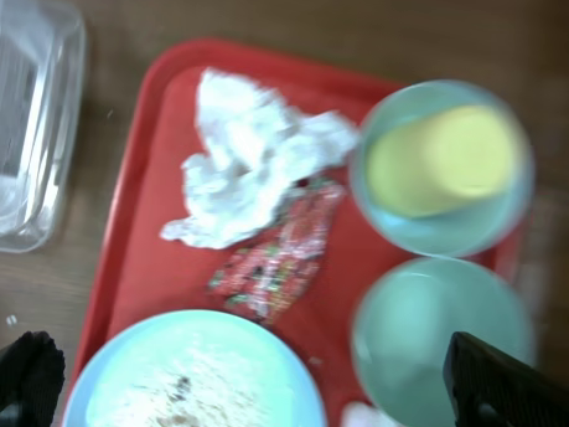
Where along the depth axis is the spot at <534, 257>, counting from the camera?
About 34.9cm.
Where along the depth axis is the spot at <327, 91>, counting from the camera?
About 32.9cm.
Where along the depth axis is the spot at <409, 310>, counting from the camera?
About 32.3cm.
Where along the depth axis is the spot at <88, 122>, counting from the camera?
About 30.1cm.
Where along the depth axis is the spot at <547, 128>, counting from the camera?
About 35.5cm.
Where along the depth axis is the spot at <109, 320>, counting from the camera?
About 29.6cm.
